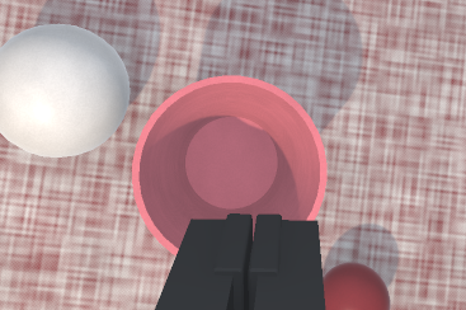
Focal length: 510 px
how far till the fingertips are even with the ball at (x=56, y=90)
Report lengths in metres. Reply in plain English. The fingertips would draw level with the ball at (x=56, y=90) after a forward move of 0.10 metres.
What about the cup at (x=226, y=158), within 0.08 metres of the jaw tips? No
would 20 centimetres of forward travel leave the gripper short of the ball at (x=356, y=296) No
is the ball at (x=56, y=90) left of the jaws Yes
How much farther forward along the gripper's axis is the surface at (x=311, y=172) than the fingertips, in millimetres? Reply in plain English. For the fingertips to be even with the surface at (x=311, y=172), the arm must advance 98 millimetres.
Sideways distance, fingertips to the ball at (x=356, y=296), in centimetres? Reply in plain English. The sideways correction needed to align the end effector with the ball at (x=356, y=296) is 4 centimetres right.
